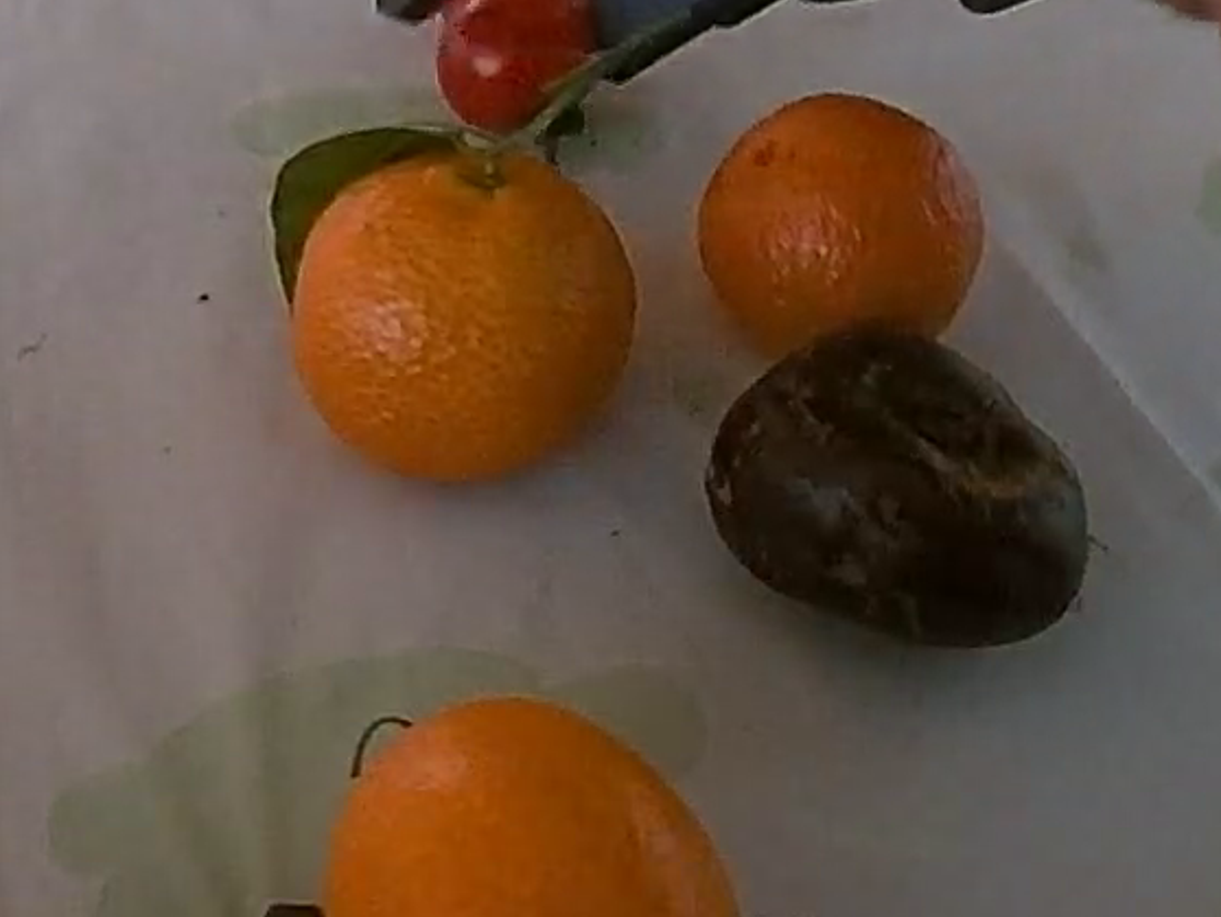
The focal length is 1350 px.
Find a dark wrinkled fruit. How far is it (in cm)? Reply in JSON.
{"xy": [874, 473], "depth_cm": 14.4}
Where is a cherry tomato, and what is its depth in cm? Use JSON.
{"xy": [510, 49], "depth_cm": 20.7}
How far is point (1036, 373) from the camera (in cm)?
19.8
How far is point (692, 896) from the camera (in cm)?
10.8
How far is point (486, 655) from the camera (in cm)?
15.3
